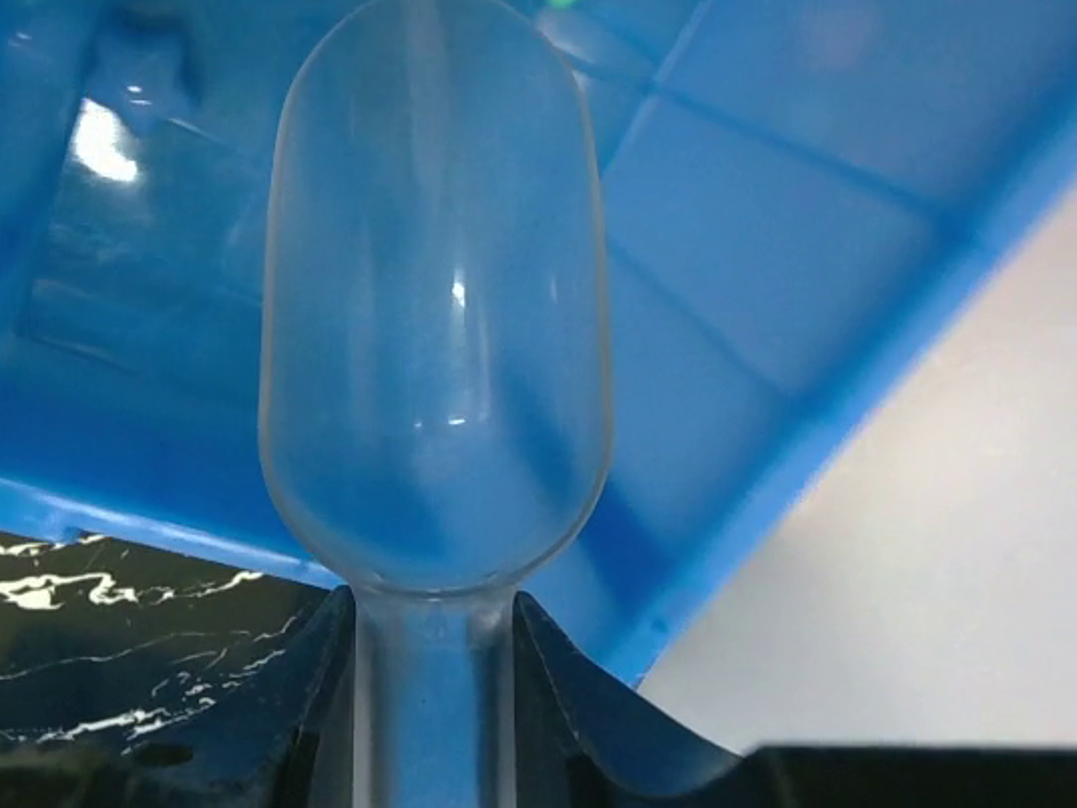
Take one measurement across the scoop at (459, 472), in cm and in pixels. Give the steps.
True span ≈ 5.3 cm
Edge pixels: (264, 472), (605, 472)
Apparent span = 605 − 264 = 341 px
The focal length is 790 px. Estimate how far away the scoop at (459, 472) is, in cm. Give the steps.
Depth = focal length × true span / apparent span = 790 × 5.3 / 341 = 12.3 cm
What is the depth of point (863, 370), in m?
0.135
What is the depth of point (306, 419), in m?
0.117
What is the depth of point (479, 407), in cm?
11.6
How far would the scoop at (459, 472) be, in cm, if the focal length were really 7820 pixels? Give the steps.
Depth = focal length × true span / apparent span = 7820 × 5.3 / 341 = 121.5 cm
